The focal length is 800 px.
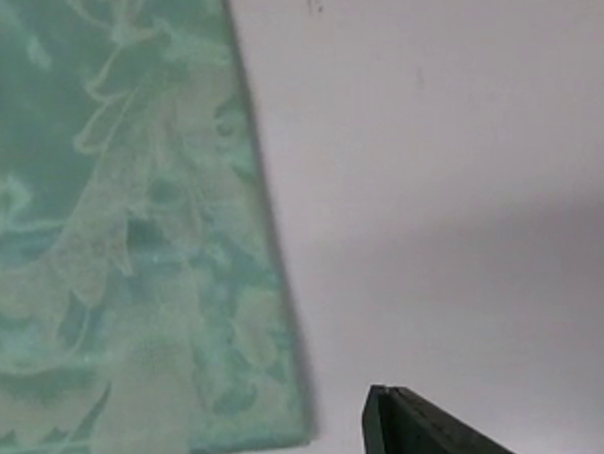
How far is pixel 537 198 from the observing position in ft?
1.09

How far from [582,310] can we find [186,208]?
166mm

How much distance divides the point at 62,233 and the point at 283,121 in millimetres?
108

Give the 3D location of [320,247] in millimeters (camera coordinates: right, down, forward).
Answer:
(7, 9, 339)

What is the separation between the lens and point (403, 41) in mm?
331

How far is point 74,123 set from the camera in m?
0.34

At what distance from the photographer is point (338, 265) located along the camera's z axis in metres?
0.34

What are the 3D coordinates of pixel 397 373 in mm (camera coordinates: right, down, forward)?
(39, 62, 341)

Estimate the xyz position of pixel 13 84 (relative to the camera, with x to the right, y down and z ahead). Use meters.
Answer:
(-0.126, -0.062, 0.341)

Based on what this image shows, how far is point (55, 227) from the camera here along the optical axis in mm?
344

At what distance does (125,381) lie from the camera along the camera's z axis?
348mm

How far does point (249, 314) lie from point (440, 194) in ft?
0.30

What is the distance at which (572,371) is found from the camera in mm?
335

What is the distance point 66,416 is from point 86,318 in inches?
1.87

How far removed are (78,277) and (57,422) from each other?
69mm

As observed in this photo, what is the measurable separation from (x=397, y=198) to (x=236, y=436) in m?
0.12

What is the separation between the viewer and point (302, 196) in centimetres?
33.8

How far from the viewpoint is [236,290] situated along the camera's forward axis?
341 mm
